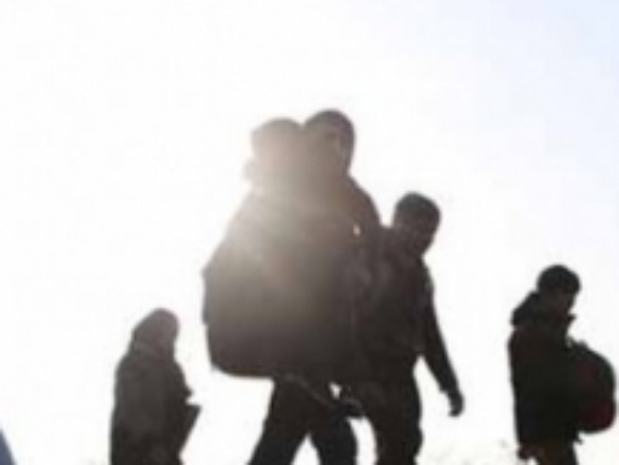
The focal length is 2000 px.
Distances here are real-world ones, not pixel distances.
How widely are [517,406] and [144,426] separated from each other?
3498 mm

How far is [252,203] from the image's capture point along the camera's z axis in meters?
8.60

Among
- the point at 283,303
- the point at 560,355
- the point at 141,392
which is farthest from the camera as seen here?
the point at 141,392

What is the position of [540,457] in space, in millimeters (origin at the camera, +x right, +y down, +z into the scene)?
(1455, 1419, 12526)

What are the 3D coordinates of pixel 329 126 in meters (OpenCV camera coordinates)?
(0.09, -0.46, 8.68)

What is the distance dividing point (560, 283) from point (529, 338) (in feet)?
1.35

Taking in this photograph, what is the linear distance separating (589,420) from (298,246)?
183 inches

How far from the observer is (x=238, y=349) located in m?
8.46

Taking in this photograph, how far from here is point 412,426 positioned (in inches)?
399

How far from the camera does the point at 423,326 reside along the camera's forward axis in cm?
1065

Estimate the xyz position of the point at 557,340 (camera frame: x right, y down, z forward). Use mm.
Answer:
(1576, 689, 12635)

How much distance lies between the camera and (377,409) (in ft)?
29.1

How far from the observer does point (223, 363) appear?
8.47 m

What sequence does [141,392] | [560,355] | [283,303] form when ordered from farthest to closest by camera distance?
[141,392] > [560,355] > [283,303]

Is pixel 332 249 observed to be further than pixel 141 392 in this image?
No

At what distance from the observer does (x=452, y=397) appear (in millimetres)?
10491

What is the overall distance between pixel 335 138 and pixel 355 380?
3.46ft

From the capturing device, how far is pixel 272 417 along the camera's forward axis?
8.58 metres

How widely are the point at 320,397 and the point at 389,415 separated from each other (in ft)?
2.99

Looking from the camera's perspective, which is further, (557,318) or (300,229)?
(557,318)

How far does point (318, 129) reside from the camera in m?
8.65

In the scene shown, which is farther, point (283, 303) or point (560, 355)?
point (560, 355)

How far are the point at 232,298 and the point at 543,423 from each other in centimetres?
443
